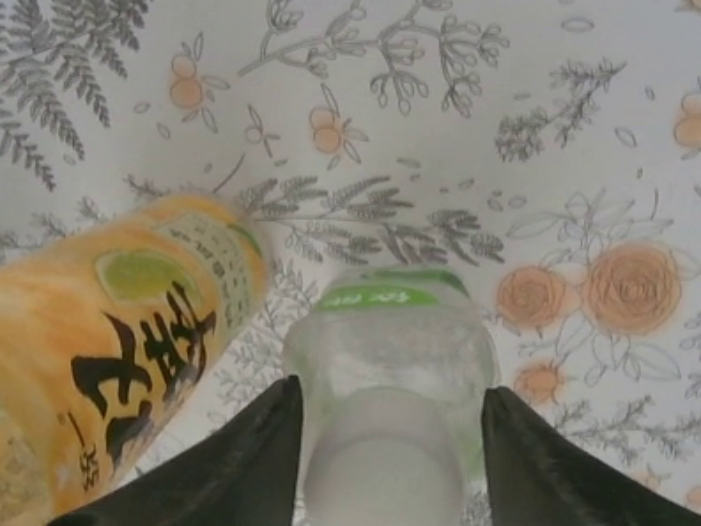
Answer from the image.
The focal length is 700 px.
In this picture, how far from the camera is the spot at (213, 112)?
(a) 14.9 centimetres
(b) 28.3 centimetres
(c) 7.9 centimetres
b
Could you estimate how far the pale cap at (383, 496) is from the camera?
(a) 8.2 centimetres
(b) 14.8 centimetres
b
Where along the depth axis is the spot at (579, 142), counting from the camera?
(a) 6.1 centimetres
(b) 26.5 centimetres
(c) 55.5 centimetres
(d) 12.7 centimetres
b
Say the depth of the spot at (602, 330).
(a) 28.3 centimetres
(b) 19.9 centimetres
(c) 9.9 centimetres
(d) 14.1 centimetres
a
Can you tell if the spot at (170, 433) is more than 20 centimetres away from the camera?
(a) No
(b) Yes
b
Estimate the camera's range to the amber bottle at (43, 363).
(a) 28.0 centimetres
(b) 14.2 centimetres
b
